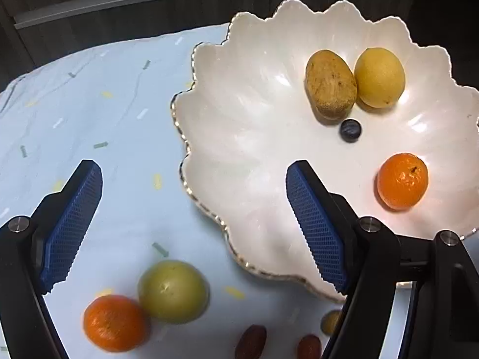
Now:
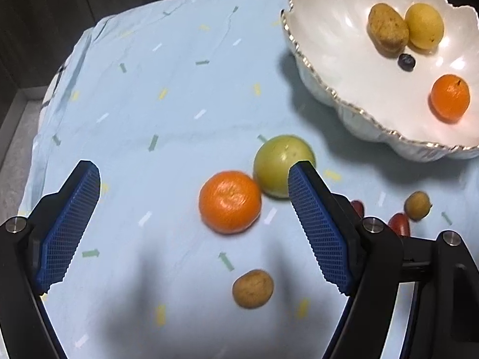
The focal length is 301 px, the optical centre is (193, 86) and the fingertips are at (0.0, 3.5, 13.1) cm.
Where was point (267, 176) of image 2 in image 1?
[149, 303]
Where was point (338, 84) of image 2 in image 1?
[251, 176]
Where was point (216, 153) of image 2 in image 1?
[108, 263]
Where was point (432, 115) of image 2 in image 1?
[377, 204]
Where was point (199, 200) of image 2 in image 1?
[83, 323]
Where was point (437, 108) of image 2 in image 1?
[383, 198]
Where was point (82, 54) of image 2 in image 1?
out of view
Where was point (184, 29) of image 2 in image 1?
[88, 97]
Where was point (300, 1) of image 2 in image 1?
[209, 67]
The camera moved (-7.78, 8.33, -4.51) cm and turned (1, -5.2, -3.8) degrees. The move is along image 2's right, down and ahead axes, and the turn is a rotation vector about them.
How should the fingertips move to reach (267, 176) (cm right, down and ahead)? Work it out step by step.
Same point in image 1: (149, 303)
Lens distortion: too large to triangulate
Depth ≈ 20.2 cm
Right of the camera ≈ 5.2 cm
Down from the camera ≈ 6.4 cm
Offset = (right, down, depth) - fingertips = (5.2, 6.4, 20.2) - (0.0, 3.5, 13.1) = (5.2, 2.9, 7.1) cm
Between the fingers? no
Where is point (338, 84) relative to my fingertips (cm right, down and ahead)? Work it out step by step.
Same point in image 1: (251, 176)
Lens distortion: large, but it mostly cancels out here
Corrected for the turn = (251, 176) rotated by (-1, 5.2, 3.8) degrees = (274, 188)
Parallax in y = 188 - 84 = 104 px
Pixels from centre = 188 - 86 = 102 px
Depth = (focal length · move down - pixels from centre · move ahead) / parallax = (301 · 8.33 - 102 · (-4.51)) / 104 = (2507.33 - (-460.02)) / 104 = 2967.35 / 104 = 28.5 cm
Right of the camera ≈ 14.9 cm
Down from the camera ≈ -0.1 cm
Offset = (right, down, depth) - fingertips = (14.9, -0.1, 28.5) - (0.0, 3.5, 13.1) = (14.9, -3.6, 15.4) cm
Between the fingers? no
